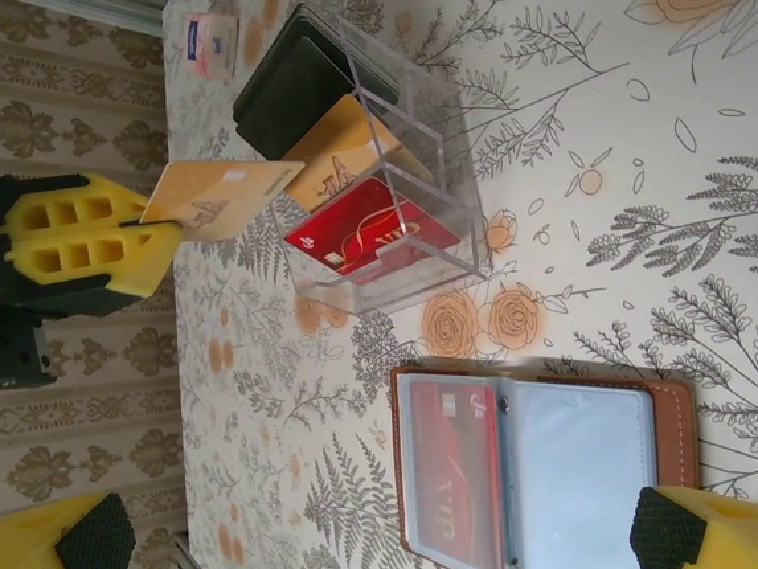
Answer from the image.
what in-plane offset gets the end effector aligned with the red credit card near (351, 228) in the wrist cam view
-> 0.013 m to the left, 0.003 m up
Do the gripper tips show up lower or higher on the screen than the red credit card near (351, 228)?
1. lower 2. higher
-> 1. lower
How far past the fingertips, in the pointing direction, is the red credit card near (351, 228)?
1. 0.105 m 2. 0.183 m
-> 2. 0.183 m
